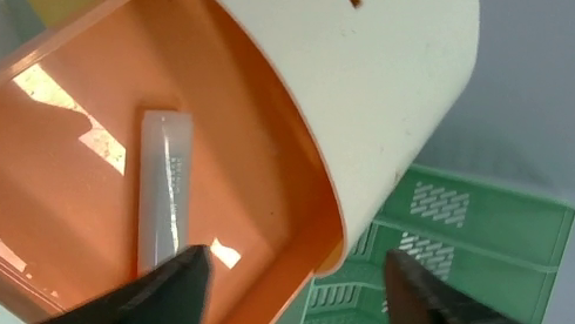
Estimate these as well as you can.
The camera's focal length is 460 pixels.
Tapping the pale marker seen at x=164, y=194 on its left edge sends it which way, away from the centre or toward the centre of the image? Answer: toward the centre
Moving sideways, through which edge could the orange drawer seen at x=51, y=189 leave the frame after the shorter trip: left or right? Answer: left
